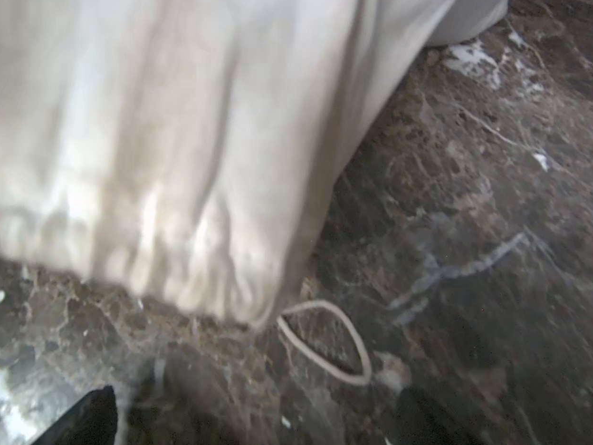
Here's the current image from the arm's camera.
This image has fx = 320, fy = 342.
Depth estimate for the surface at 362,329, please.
12.6 cm
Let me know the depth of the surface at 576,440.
12.8 cm
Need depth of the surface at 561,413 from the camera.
13.0 cm
